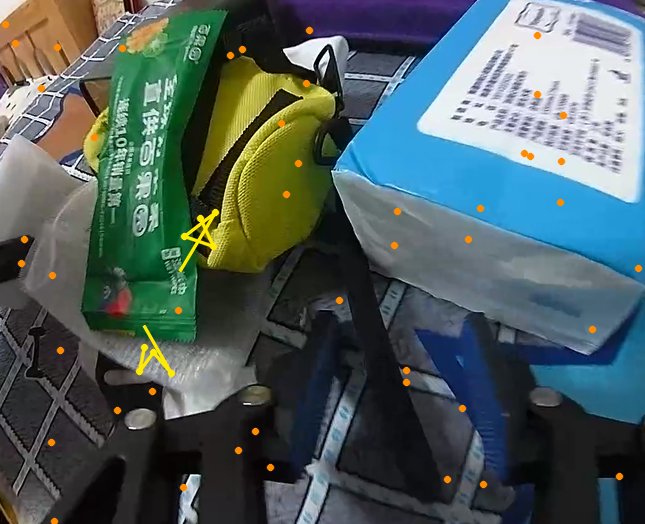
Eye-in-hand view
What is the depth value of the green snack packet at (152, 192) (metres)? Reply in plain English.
Depth: 0.114 m.
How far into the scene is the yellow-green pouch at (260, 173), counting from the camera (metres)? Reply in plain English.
It's roughly 0.109 m from the lens.
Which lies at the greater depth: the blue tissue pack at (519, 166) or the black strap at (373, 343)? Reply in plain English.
The farther one is the black strap.
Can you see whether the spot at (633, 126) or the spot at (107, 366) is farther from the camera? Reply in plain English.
I'd go with the spot at (107, 366).
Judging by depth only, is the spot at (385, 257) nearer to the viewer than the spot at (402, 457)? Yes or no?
No
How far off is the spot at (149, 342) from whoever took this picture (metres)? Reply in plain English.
Estimated at 0.128 m.
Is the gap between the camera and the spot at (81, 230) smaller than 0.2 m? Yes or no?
Yes
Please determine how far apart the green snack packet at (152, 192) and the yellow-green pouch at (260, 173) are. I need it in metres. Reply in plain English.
Best guess: 0.037 m.
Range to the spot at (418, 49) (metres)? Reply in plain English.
0.214 m.
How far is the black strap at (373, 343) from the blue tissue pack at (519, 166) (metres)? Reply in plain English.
~0.071 m
